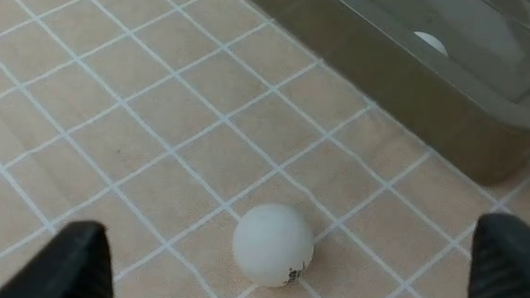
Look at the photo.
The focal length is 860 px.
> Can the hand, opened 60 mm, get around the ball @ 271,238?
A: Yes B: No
A
